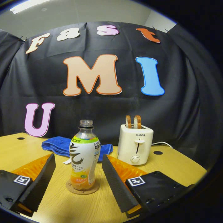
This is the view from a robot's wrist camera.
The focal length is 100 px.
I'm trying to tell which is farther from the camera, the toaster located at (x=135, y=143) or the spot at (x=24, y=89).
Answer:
spot at (x=24, y=89)
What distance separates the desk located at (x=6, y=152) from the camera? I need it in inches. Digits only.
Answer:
8.7
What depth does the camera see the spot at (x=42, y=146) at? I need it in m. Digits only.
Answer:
0.396
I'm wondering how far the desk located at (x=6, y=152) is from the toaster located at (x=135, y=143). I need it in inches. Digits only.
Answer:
22.5
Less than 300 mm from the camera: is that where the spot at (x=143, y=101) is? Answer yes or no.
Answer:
no
